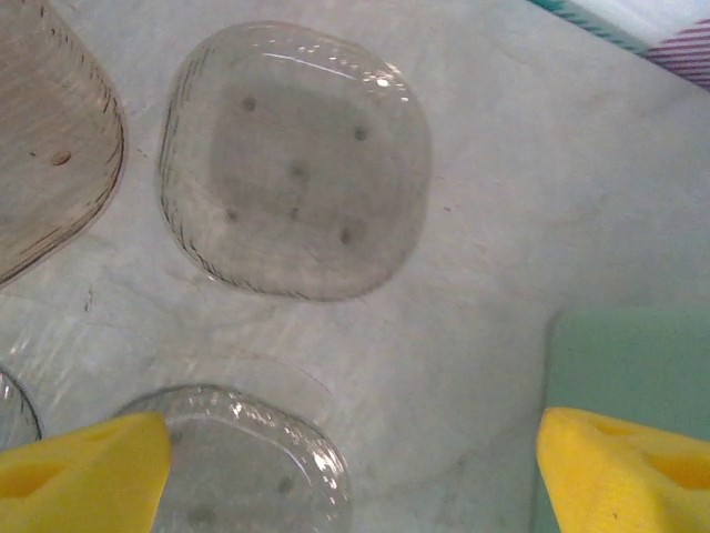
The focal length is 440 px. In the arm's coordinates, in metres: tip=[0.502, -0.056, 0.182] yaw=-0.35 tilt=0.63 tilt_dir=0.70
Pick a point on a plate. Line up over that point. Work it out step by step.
Plate: at (294, 161)
Spot straight below the gripper: (253, 353)
Gap right in the image ≈ 0.021 m
Gap up in the image ≈ 0.108 m
Image right, in the arm's axes = (cos(yaw), sin(yaw)) = (cos(-0.35), sin(-0.35)) = (0.939, -0.343)
Image up, in the arm's axes = (-sin(yaw), cos(yaw)) = (0.343, 0.939)
Move = gap right × image right + gap up × image up = 0.021 × (0.939, -0.343) + 0.108 × (0.343, 0.939) = (0.057, 0.094) m
Target = tip + move = (0.502, -0.056) + (0.057, 0.094) = (0.559, 0.038) m
Distance to move = √(0.057² + 0.094²) = 0.110 m
Lined up before the move (within 0.02 m)? 0.110 ≥ 0.02, so no
